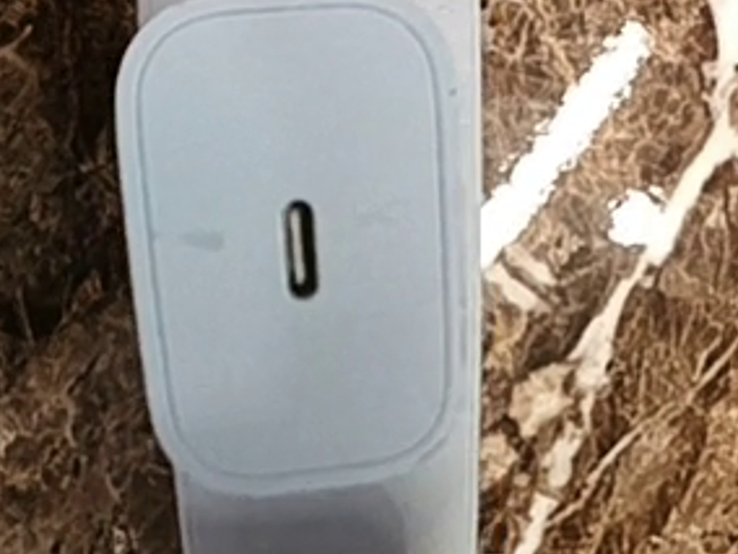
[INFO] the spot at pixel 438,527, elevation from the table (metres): 0.033
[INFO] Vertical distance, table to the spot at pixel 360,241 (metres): 0.069
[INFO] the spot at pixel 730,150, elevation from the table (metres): 0.000
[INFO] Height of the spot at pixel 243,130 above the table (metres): 0.069
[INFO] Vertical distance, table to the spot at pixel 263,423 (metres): 0.068
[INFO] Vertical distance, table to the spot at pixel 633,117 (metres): 0.000
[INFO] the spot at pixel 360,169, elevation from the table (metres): 0.069
